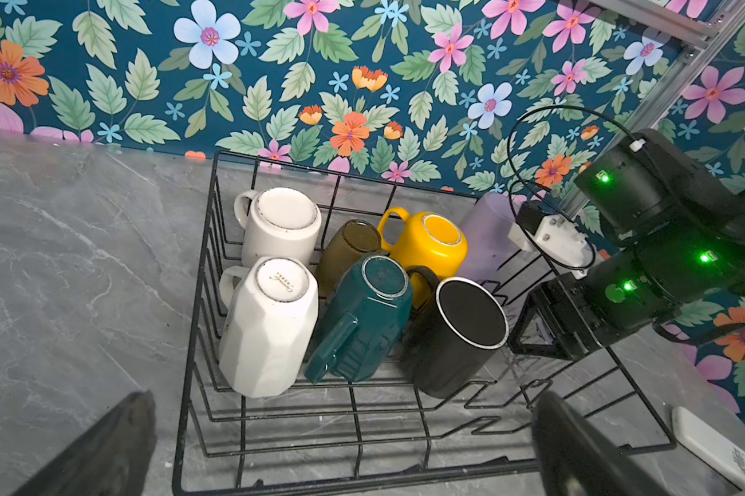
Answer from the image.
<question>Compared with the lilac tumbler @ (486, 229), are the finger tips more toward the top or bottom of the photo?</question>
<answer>The finger tips are nearer the bottom of the photo than the lilac tumbler @ (486, 229).</answer>
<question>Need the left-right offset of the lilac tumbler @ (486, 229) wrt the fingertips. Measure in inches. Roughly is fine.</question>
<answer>7in right.</answer>
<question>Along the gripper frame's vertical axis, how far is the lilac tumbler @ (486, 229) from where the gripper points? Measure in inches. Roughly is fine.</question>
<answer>Shift 7in down.</answer>
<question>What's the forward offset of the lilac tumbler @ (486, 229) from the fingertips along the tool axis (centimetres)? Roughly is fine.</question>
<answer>Estimated 36cm.</answer>
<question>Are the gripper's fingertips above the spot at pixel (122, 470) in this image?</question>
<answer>Yes.</answer>
